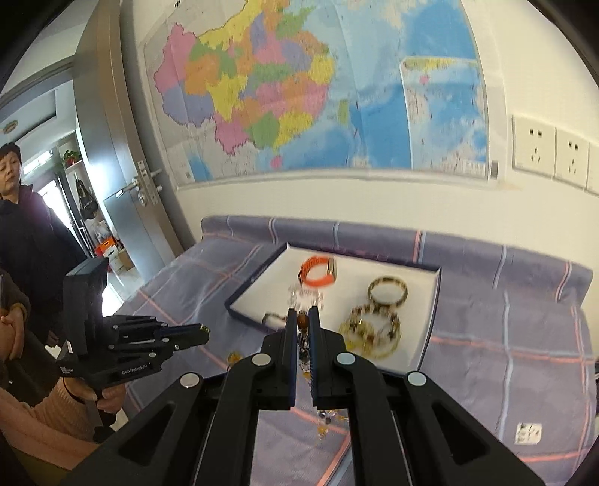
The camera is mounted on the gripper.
Q: Less than 20 centimeters between the lens and the surface at column 328, row 141?
A: No
Q: Of the surface at column 267, row 99 and the surface at column 468, row 212, is the latter farther from the camera?
A: No
Q: the depth at the surface at column 363, row 319?
A: 30.1 centimeters
Q: Tell me whether the surface at column 340, row 364 is closer to the camera than the surface at column 368, row 283.
A: Yes
Q: How far into the scene is the surface at column 213, row 368, counting from the camera?
A: 28.6 centimeters
